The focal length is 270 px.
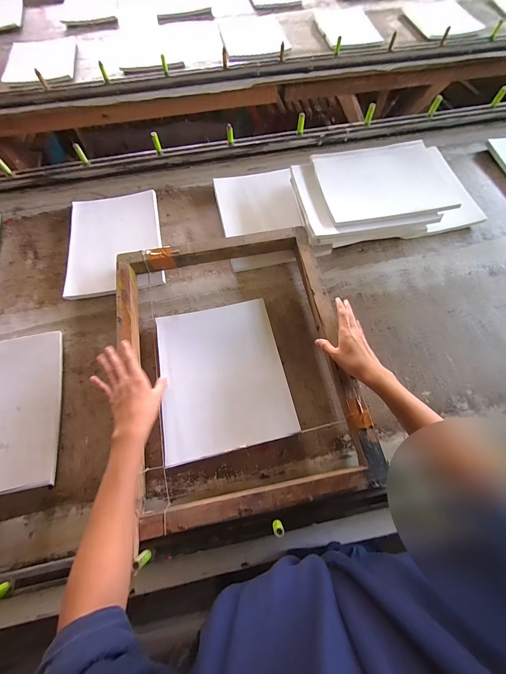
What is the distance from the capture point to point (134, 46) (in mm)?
1041

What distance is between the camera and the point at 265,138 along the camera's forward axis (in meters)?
0.728

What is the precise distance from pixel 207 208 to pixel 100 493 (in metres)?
0.625

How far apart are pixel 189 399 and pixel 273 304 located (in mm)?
253

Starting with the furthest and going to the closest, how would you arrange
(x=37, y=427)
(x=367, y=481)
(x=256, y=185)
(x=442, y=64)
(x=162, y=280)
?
(x=442, y=64)
(x=256, y=185)
(x=162, y=280)
(x=37, y=427)
(x=367, y=481)

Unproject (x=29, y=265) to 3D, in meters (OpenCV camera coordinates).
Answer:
(-0.506, -0.162, 0.615)

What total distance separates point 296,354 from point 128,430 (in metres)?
0.314

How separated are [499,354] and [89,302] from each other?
2.736ft

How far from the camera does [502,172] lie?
0.704 m

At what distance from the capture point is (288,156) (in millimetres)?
742

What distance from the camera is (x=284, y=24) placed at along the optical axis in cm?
104.6

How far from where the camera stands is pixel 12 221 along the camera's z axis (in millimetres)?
663

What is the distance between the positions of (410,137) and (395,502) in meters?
0.930

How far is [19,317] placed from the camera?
1.869 feet

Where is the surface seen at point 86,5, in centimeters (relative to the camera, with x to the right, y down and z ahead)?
(-67.7, -134.9, 110.5)

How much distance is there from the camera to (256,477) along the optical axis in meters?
0.453

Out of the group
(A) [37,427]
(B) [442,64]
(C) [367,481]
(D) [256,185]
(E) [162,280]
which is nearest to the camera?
(C) [367,481]

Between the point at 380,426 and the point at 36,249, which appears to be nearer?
the point at 380,426

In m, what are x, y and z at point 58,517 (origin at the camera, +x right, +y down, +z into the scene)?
(-0.307, 0.285, 0.430)

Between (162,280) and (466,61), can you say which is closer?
(162,280)

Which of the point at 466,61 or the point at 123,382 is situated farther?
the point at 466,61

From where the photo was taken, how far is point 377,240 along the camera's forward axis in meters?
0.626

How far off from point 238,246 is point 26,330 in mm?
471
